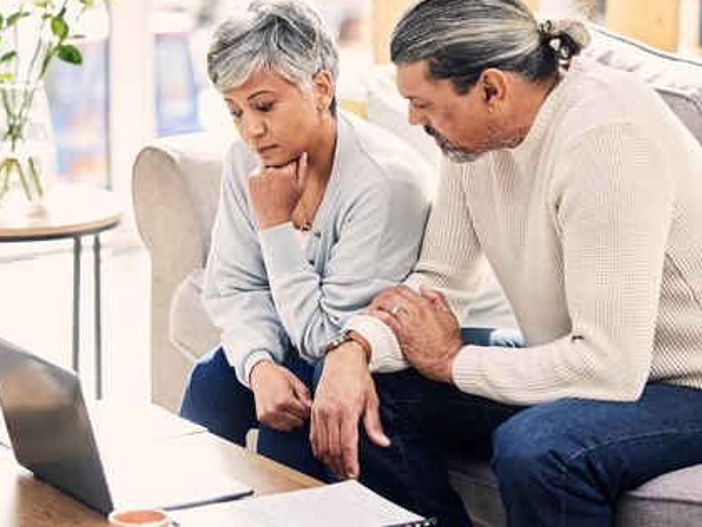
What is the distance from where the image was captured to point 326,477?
236 cm

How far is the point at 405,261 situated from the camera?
2462mm

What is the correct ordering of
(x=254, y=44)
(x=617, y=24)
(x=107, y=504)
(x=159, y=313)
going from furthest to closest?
(x=617, y=24), (x=159, y=313), (x=254, y=44), (x=107, y=504)

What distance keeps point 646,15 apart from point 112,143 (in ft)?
5.49

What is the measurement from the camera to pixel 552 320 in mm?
2257

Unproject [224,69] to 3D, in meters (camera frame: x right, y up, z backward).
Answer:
(-0.18, 0.28, -2.34)

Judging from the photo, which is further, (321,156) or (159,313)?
(159,313)

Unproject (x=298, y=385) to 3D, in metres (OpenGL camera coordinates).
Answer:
(-0.08, -0.17, -2.34)

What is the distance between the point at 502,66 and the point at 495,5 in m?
0.08

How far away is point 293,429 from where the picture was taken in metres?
2.33

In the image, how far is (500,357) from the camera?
2210 millimetres

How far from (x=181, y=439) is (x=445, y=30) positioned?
64 cm

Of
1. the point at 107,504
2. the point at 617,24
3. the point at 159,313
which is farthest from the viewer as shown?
the point at 617,24

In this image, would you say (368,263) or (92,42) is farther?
(92,42)

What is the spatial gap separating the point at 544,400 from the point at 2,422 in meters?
0.75

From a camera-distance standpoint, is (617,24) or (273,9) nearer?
(273,9)

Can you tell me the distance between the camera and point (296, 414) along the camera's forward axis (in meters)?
2.31

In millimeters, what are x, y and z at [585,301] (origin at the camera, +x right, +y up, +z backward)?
(300, -49, -2111)

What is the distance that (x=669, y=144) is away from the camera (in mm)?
2144

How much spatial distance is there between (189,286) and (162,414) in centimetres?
63

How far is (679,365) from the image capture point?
2.18 m

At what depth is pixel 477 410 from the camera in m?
2.28

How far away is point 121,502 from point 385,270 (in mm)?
677
